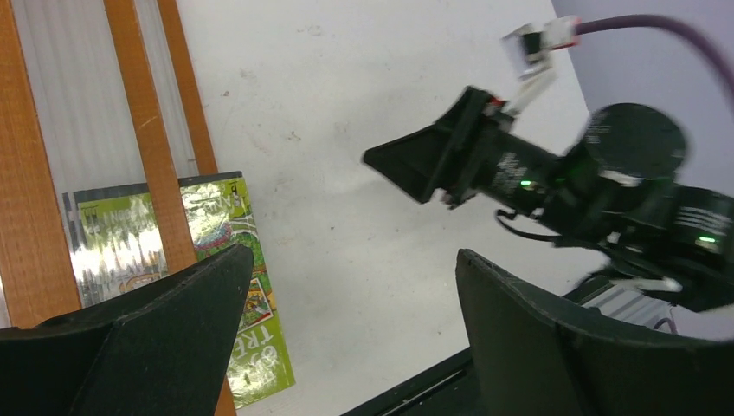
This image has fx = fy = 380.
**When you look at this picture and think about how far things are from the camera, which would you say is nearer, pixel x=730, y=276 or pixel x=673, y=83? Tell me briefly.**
Closer: pixel x=730, y=276

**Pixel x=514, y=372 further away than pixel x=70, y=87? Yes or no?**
No

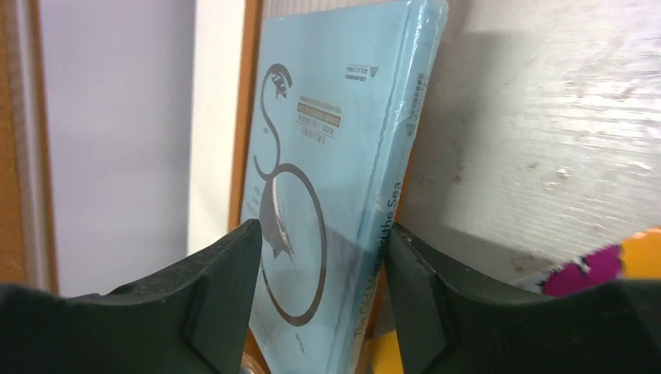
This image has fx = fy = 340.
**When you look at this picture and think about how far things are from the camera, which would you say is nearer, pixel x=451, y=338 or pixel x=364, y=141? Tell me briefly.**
Closer: pixel x=451, y=338

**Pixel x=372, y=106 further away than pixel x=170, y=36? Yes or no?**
No

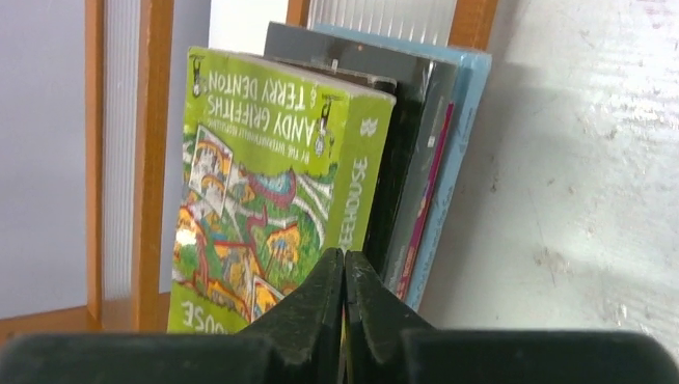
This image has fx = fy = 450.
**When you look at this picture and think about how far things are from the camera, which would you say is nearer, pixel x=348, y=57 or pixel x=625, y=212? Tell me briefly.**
Closer: pixel x=625, y=212

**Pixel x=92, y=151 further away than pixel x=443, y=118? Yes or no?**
Yes

